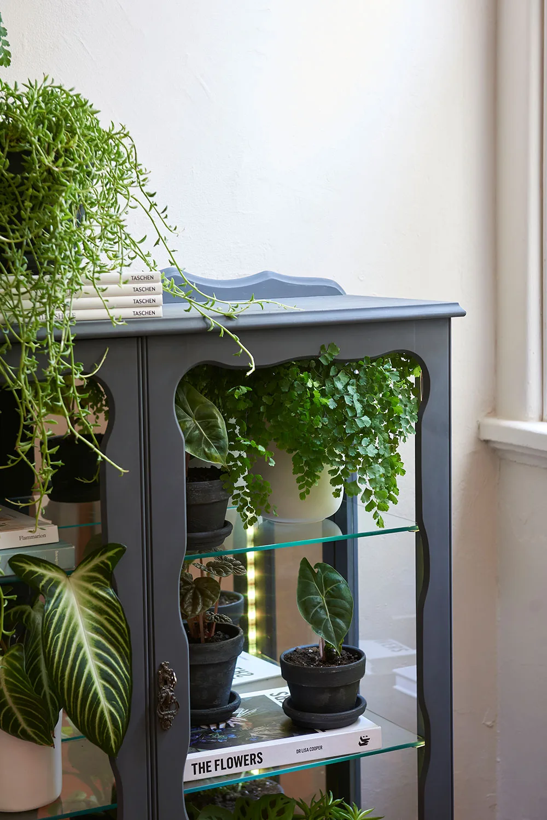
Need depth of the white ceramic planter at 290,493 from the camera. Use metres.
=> The depth is 1.86 metres.
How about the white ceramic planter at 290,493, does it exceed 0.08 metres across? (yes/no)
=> Yes.
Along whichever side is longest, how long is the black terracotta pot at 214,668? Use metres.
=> Roughly 0.13 metres.
